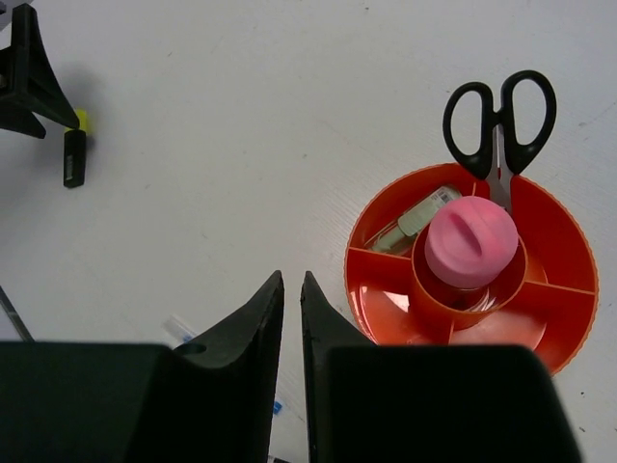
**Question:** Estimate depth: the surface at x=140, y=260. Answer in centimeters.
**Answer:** 40.3

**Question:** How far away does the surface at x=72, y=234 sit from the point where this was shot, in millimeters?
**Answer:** 438

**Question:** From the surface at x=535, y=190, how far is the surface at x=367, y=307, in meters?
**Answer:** 0.145

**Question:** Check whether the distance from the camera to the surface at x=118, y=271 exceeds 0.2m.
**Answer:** yes

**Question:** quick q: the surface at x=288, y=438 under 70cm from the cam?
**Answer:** yes

